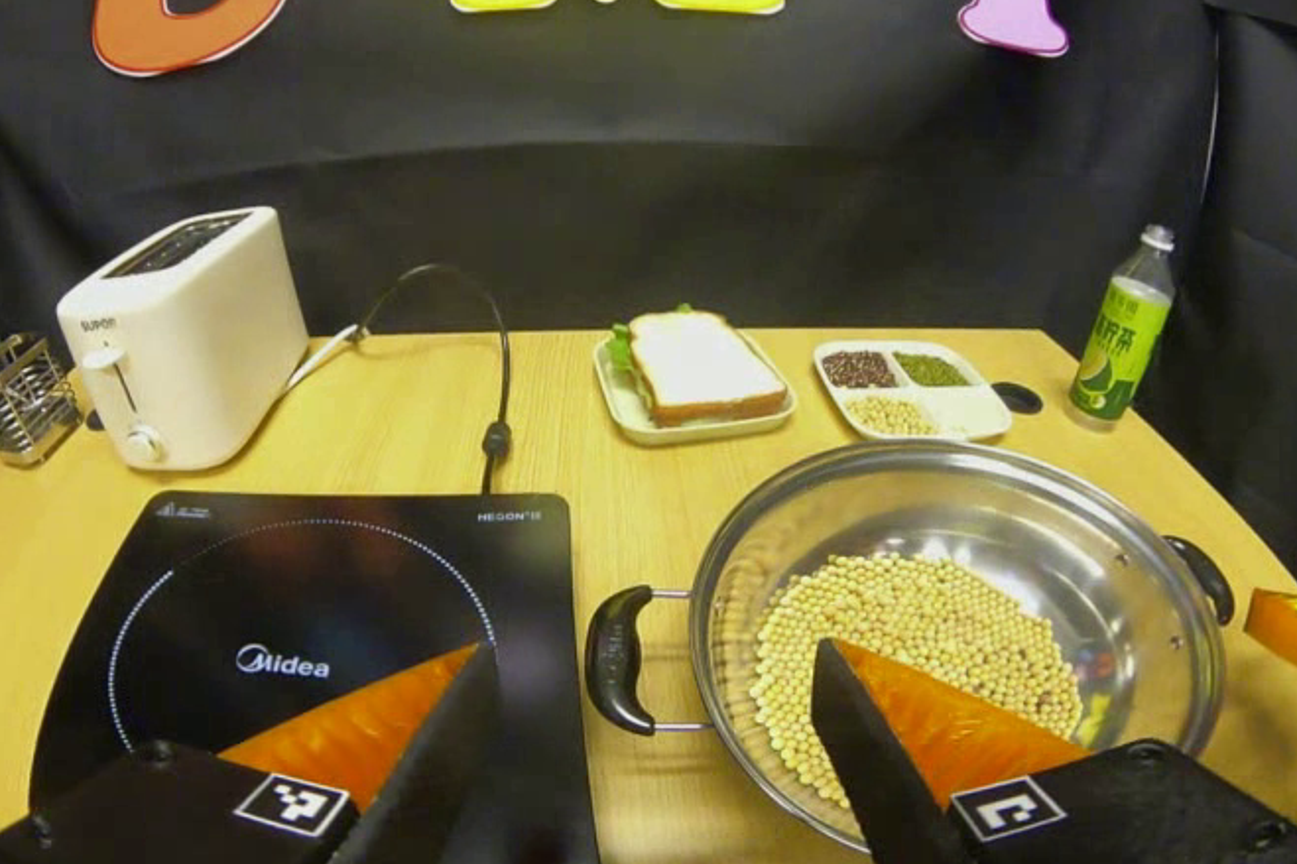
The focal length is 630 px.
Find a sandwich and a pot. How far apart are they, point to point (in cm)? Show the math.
Sandwich: at (697, 365), depth ≈ 49.3 cm
Pot: at (1132, 599), depth ≈ 26.5 cm
Offset in the image plane ≈ 28.3 cm
Depth offset = 49.3 − 26.5 = 22.8 cm
Straight-line distance = √(offset in the image plane² + depth offset²) = √(28.3² + 22.8²) = 36.3 cm
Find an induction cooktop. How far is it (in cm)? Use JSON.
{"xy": [288, 599], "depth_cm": 23.9}
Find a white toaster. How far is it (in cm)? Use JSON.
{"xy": [185, 331], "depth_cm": 32.4}
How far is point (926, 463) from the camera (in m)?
0.335
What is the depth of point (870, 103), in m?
0.603
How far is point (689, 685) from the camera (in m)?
0.275
